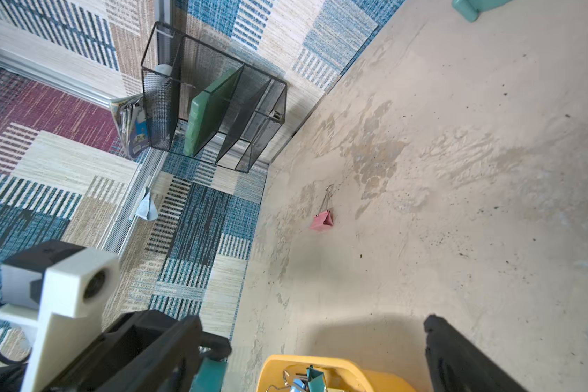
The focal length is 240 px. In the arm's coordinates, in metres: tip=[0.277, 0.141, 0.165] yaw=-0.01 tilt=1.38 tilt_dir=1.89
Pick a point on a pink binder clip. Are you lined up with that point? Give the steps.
Pink binder clip: pixel (321, 223)
Where the gripper would land, going straight down: (513, 369)
Error right in the picture ≈ -0.192 m
Error up in the picture ≈ 0.220 m
Picture right, in the arm's axes = (cos(yaw), sin(yaw)) = (cos(-0.01), sin(-0.01)) = (1.000, -0.010)
Picture up, in the arm's axes = (-sin(yaw), cos(yaw)) = (0.010, 1.000)
Move = error right × picture right + error up × picture up = -0.192 × (1.000, -0.010) + 0.220 × (0.010, 1.000) = (-0.190, 0.222) m
Target = tip + move = (0.277, 0.141) + (-0.190, 0.222) = (0.087, 0.363) m
Length of the move = √((-0.190)² + 0.222²) = 0.292 m
Lined up (within 0.02 m)? 0.292 ≥ 0.02, so no
